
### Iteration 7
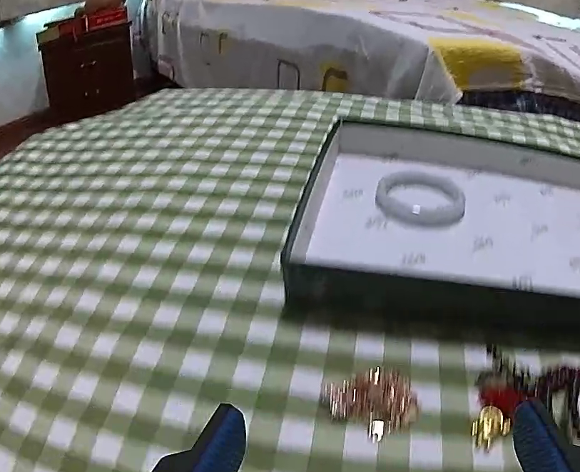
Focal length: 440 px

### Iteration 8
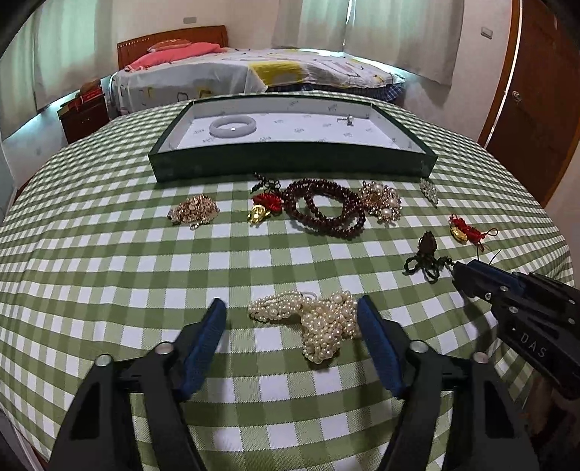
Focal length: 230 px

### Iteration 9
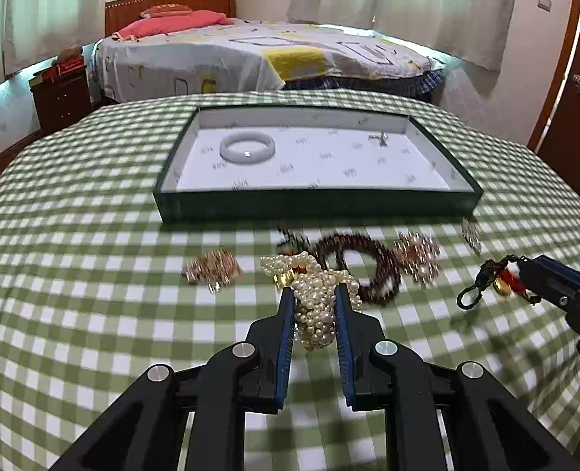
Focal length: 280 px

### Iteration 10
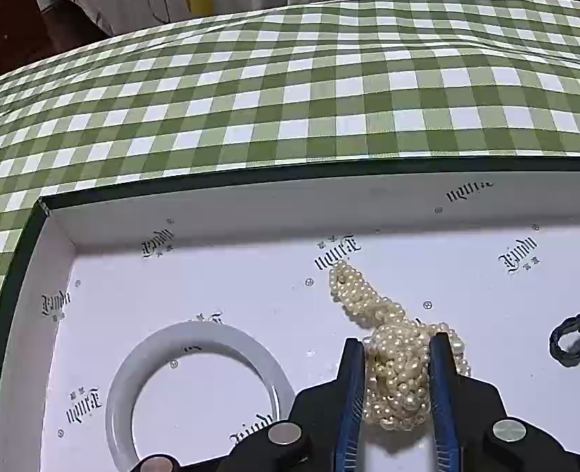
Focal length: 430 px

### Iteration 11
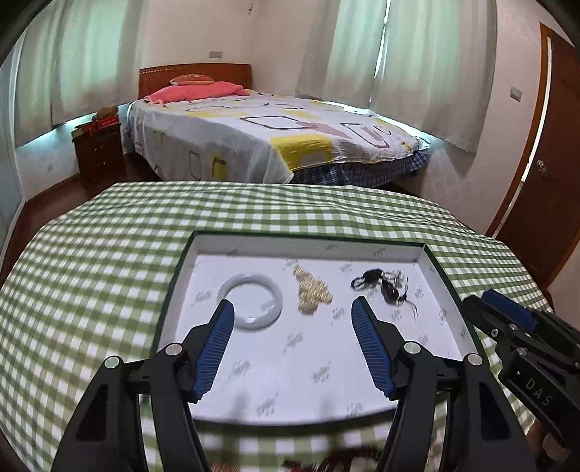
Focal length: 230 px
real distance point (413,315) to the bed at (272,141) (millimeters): 464
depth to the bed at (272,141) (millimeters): 513
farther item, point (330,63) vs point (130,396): point (330,63)
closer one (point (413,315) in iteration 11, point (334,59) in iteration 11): point (413,315) in iteration 11
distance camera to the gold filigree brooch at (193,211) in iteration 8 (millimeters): 179
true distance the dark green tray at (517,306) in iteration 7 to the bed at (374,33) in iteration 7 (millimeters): 615
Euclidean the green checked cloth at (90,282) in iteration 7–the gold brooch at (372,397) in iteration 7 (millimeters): 194
